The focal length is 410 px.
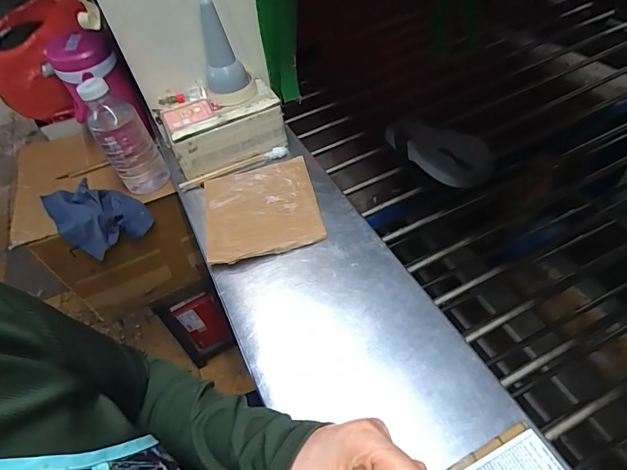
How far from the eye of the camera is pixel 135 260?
0.908 meters

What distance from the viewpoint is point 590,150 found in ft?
3.352

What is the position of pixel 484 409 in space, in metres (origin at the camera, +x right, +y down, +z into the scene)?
(0.175, 0.179, 0.417)

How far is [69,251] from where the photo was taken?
813 millimetres

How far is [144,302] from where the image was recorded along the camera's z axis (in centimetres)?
101.1

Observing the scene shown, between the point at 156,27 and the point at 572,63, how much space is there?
88.8cm

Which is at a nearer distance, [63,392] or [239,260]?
[63,392]

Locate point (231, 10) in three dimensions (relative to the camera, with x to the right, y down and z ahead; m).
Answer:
(-0.130, -0.354, 0.641)

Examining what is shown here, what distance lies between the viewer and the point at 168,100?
0.714 m

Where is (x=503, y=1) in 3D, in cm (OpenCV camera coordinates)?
(50.4, -61.9, 107.8)

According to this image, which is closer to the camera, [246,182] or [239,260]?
[239,260]

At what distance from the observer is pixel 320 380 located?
1.516 ft

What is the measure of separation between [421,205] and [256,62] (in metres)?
0.431

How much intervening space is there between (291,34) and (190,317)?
2.600ft

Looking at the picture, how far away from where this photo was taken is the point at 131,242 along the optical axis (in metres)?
0.873

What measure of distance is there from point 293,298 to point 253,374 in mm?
108

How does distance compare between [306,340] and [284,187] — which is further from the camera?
[284,187]

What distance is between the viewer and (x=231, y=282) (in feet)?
1.820

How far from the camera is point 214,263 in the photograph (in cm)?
56.5

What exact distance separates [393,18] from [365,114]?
40.2 centimetres

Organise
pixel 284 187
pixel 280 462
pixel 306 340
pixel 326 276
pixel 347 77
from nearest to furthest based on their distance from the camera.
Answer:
pixel 280 462 → pixel 306 340 → pixel 326 276 → pixel 284 187 → pixel 347 77

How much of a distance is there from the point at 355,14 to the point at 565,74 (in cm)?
49.2

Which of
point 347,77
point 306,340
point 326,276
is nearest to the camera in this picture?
point 306,340
